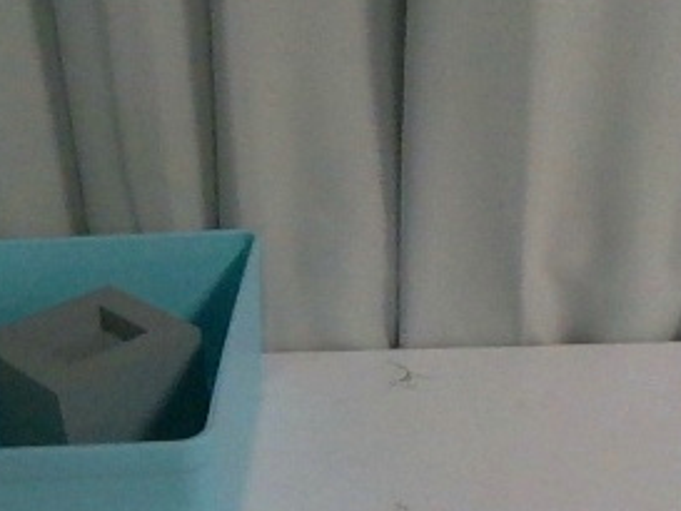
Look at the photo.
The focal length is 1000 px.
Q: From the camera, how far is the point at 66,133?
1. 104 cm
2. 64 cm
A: 2
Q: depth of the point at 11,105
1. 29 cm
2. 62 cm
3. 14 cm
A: 2
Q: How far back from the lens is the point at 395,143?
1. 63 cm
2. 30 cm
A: 1
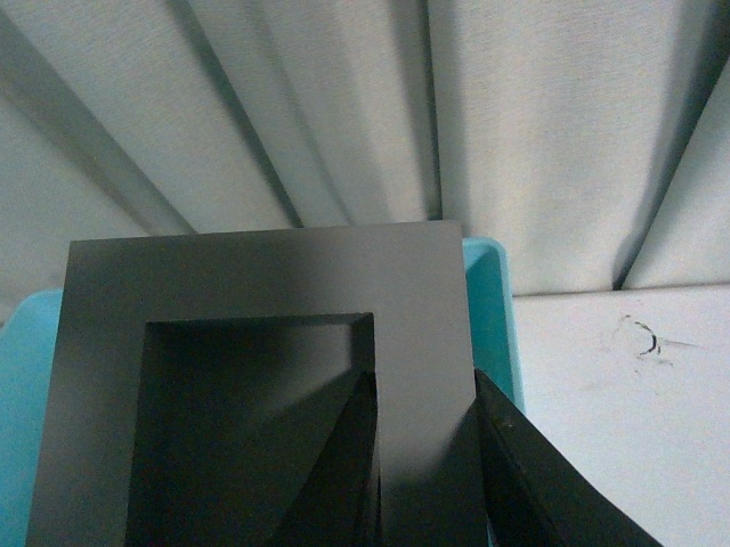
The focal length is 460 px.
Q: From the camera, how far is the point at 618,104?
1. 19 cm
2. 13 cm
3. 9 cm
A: 1
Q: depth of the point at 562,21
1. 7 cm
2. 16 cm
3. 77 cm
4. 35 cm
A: 2
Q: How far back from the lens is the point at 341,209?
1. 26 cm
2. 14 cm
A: 1
